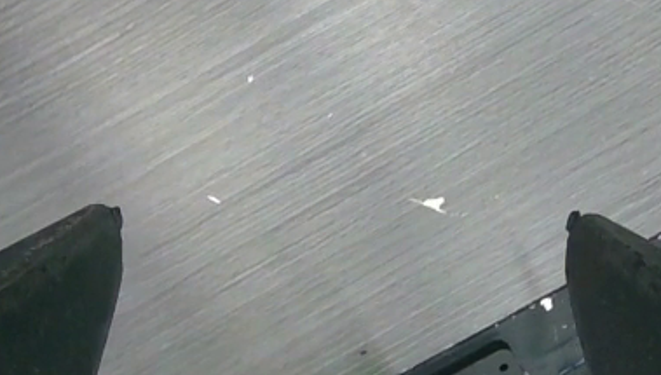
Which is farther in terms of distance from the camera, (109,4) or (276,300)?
(276,300)

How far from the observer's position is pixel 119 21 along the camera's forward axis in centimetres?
35.0

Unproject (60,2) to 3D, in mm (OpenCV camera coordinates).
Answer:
(-123, -84, 341)

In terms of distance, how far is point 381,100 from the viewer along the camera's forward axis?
390 millimetres

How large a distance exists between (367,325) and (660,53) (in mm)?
229

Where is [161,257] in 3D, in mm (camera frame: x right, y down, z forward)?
(-91, 37, 413)

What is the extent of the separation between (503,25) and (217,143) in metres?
0.159

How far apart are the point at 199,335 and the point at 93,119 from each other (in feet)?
0.469

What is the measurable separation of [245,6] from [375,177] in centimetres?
11.8

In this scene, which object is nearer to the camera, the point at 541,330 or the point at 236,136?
the point at 236,136

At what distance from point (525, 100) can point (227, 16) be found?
0.166 metres

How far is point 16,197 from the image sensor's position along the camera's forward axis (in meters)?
0.383

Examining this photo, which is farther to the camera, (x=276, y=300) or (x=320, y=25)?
(x=276, y=300)

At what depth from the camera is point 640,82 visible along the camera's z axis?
410 millimetres

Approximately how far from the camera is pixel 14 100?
0.359 m

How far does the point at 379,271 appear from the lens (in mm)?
440

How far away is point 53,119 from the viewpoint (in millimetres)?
366

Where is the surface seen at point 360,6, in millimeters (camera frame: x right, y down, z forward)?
(15, -89, 364)

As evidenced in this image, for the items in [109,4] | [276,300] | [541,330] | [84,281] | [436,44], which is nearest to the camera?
[84,281]

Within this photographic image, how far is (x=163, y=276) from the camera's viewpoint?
0.418 metres

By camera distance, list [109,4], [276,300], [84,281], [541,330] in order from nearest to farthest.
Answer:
1. [84,281]
2. [109,4]
3. [276,300]
4. [541,330]

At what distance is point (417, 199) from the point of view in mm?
422

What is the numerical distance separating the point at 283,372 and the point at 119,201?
0.487 ft
